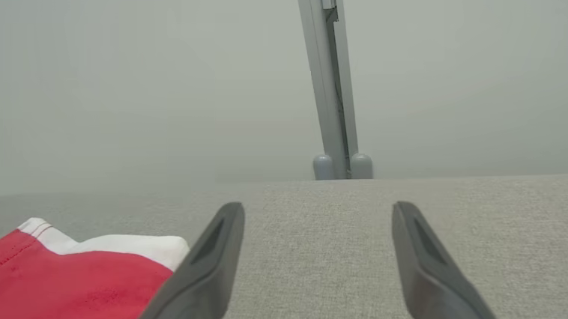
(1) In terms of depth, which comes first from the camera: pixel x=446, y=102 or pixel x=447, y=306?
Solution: Pixel x=447, y=306.
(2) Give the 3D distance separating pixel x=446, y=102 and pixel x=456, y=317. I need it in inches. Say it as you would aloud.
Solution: Twenty-three inches.
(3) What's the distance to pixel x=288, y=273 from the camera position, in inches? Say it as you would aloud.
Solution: Nine inches.
